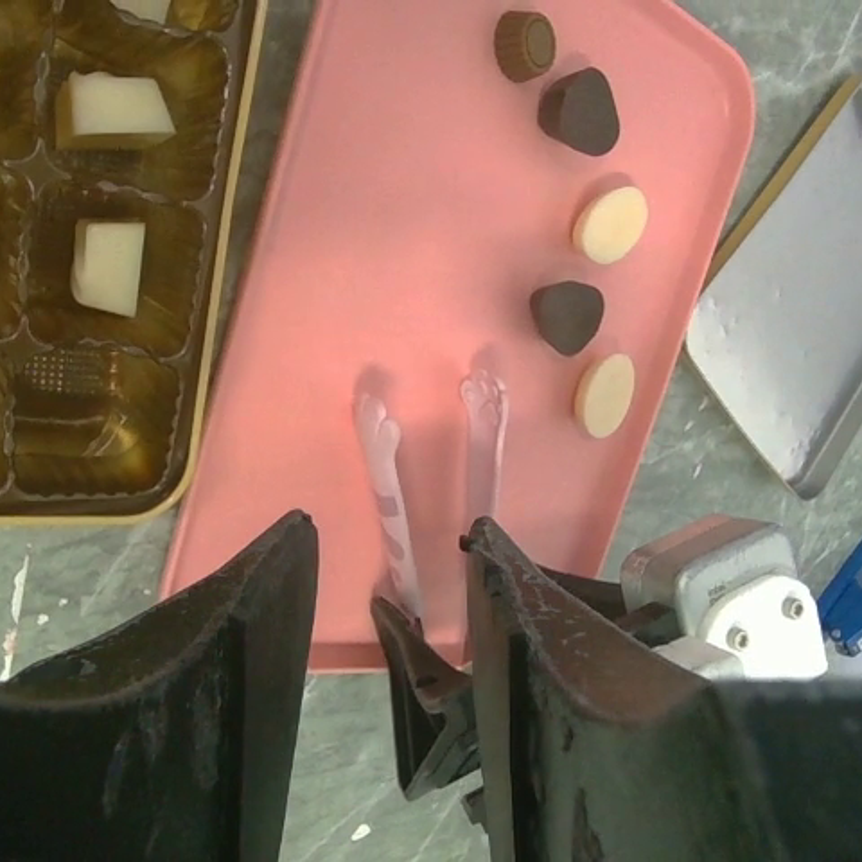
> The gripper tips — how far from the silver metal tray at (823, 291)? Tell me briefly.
The distance separating the silver metal tray at (823, 291) from the fingertips is 15.7 inches.
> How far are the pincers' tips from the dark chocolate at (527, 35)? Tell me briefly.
Straight-line range from the fingertips to the dark chocolate at (527, 35): 8.6 inches.
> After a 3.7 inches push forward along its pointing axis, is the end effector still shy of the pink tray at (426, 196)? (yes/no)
Yes
